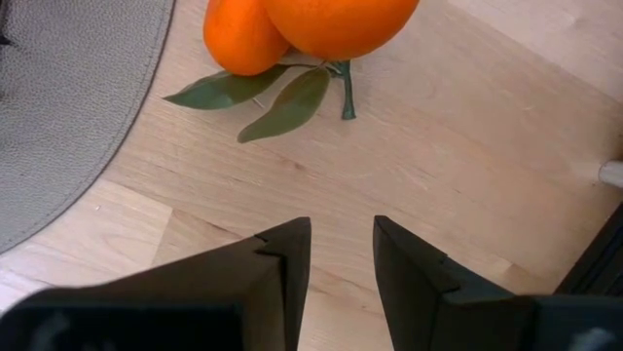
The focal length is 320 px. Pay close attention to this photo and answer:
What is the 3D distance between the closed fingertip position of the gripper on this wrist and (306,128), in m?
0.06

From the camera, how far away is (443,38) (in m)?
0.14

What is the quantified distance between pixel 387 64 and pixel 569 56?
8.5 centimetres

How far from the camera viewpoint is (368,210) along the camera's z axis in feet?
0.52

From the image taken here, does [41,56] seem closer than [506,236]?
Yes

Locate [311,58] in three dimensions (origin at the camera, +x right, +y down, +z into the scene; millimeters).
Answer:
(1, -50, 137)

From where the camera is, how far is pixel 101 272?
16.5cm

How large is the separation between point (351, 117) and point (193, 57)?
0.07 m

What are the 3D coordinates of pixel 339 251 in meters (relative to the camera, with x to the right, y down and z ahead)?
(0.015, 0.039, 0.165)

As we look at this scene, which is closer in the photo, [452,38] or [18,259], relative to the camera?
[452,38]

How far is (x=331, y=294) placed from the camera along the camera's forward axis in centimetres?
17.2

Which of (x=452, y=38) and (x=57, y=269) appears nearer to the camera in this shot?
(x=452, y=38)

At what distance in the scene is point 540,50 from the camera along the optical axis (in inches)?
5.63

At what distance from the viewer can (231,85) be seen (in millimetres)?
128

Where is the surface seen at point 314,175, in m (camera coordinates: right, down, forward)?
(0.002, 0.000, 0.154)

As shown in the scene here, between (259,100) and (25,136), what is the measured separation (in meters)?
0.11

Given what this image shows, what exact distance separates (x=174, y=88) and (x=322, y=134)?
0.07 metres

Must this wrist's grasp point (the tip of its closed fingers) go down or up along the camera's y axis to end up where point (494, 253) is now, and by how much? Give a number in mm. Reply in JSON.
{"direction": "down", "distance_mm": 23}

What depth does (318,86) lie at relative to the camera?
0.314 feet

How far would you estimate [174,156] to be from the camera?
5.93 inches

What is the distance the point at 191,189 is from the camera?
155mm

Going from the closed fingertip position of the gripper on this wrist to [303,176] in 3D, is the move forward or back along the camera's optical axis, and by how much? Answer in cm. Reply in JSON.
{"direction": "forward", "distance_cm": 4.5}

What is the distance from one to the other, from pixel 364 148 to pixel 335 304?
0.286 ft

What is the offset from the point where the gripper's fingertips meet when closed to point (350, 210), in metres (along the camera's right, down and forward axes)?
(0.010, -0.001, 0.050)
